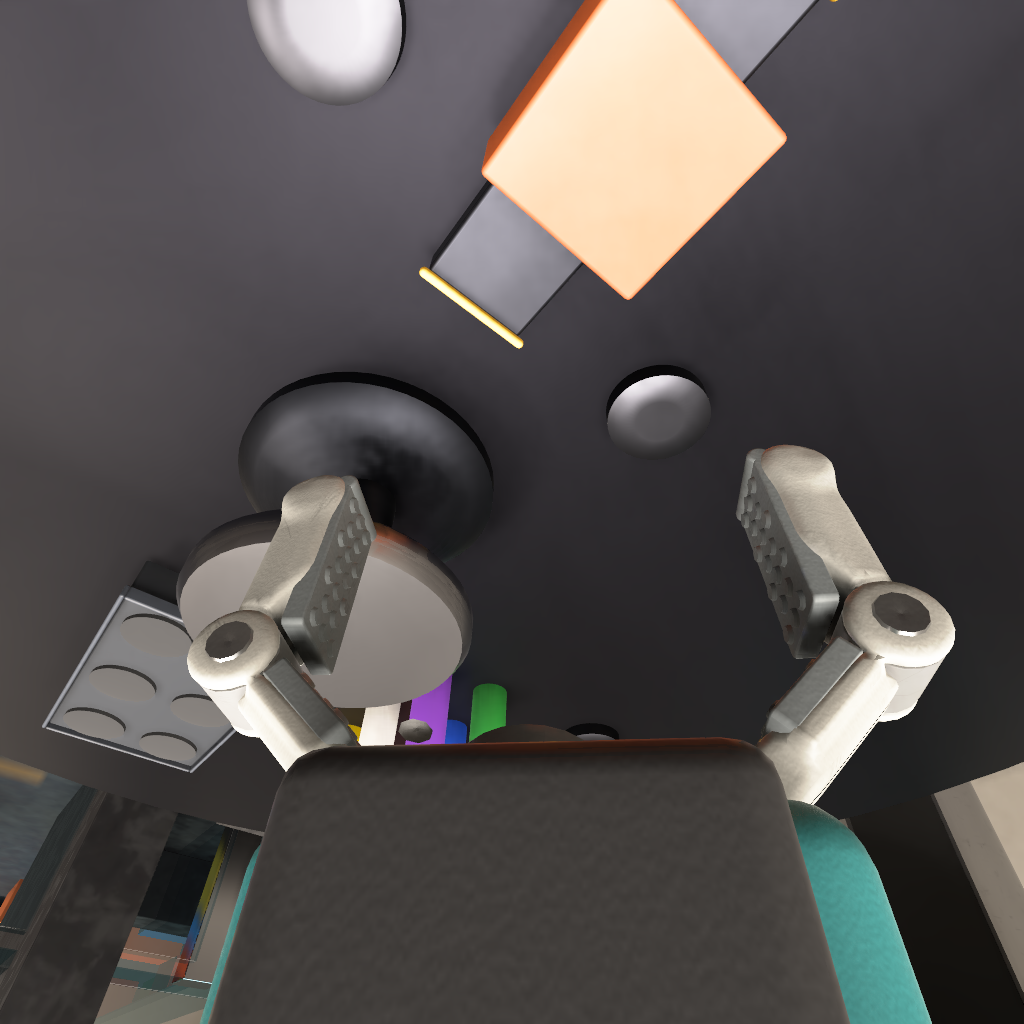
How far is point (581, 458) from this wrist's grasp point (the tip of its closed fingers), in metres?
0.239

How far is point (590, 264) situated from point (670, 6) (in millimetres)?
74

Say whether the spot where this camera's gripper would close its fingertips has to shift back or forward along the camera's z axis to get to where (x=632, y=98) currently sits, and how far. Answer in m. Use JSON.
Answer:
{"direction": "forward", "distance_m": 0.072}

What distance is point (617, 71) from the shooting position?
0.616 feet

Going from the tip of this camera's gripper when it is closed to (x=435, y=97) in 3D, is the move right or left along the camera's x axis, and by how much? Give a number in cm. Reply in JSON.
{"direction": "left", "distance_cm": 3.6}

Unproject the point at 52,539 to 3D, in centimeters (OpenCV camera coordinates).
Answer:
(-30.0, 1.8, 41.4)

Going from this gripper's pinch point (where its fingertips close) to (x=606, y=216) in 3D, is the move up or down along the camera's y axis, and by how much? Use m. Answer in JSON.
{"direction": "up", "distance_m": 0.097}

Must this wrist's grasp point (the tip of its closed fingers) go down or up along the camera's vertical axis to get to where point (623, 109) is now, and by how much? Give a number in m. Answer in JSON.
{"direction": "up", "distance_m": 0.119}

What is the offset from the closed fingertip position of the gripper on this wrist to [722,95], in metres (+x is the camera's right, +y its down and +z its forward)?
(0.057, -0.122, 0.071)

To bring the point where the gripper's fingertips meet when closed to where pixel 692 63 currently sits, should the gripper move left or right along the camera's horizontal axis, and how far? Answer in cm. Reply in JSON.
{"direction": "right", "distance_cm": 4.6}

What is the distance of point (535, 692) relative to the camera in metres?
0.526

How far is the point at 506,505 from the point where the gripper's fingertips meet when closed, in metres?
0.262

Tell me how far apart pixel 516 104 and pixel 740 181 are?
0.264ft

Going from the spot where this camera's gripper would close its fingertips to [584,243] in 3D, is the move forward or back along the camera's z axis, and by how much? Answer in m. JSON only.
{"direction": "forward", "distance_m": 0.102}

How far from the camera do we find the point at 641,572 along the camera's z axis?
1.376 ft

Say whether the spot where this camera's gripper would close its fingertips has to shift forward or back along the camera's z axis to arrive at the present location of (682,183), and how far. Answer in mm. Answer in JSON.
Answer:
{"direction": "forward", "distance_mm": 88}

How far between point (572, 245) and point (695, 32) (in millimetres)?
68

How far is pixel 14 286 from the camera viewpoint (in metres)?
0.295

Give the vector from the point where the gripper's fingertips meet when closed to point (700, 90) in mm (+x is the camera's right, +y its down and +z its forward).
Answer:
(50, -123, 70)

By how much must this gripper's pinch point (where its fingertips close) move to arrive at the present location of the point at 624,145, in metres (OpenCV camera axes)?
(0.029, -0.112, 0.081)
